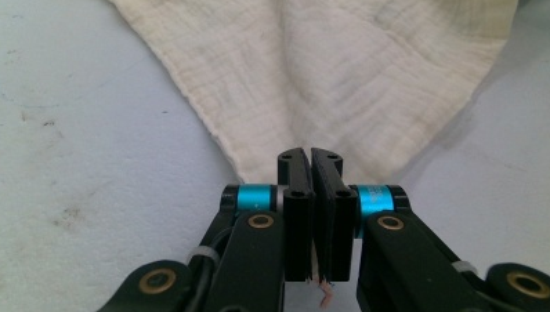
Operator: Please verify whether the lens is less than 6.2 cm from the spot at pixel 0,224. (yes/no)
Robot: no
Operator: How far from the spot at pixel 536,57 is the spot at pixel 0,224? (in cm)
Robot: 29.2
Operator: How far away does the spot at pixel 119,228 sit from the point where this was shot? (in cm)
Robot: 12.4
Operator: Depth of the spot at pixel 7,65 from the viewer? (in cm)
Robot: 17.1
